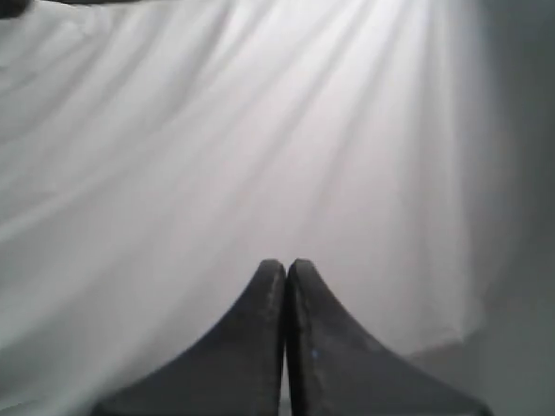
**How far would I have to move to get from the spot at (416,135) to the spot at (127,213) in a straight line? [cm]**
58.6

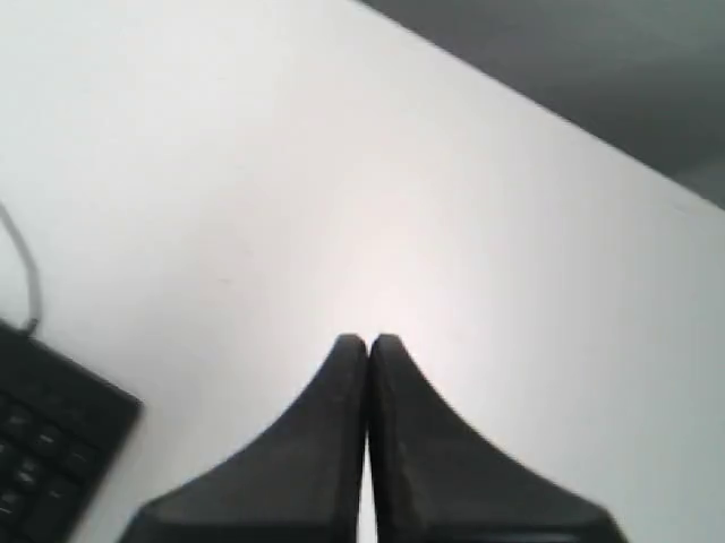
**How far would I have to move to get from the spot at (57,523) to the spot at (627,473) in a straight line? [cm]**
33.8

